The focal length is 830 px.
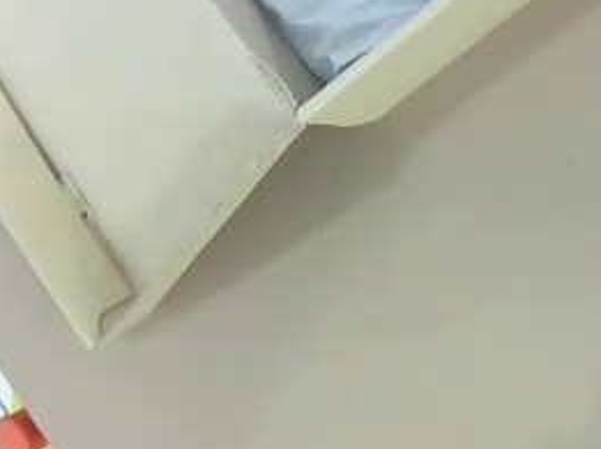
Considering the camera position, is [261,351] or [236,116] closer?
[236,116]

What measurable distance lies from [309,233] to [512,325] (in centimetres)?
11.9

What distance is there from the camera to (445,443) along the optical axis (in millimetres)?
443

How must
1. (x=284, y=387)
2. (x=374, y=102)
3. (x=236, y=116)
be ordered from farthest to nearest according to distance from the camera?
1. (x=284, y=387)
2. (x=374, y=102)
3. (x=236, y=116)

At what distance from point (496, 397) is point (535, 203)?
106 mm

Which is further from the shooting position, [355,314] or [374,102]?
[355,314]

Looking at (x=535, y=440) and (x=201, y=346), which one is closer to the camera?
(x=535, y=440)

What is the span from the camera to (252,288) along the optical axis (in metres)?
0.469

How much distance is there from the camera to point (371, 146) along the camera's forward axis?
436mm

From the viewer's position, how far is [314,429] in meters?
0.469

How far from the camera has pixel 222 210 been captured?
14.38 inches

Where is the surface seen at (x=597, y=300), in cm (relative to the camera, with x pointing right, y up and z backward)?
(15.1, -3.9, -40.6)

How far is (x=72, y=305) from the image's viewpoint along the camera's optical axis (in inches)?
18.54

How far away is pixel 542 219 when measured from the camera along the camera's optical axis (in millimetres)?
410

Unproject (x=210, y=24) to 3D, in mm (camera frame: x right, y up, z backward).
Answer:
(-37, 80, -329)

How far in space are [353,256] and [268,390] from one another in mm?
96

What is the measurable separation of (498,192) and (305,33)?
13.2 cm

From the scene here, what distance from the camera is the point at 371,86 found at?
0.343 m

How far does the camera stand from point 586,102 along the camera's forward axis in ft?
1.296

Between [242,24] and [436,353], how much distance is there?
0.205 meters

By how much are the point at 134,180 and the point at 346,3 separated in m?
0.153

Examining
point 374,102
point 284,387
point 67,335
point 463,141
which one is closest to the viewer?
point 374,102

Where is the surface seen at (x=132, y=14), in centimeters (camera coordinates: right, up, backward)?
(-7.7, 9.3, -36.3)
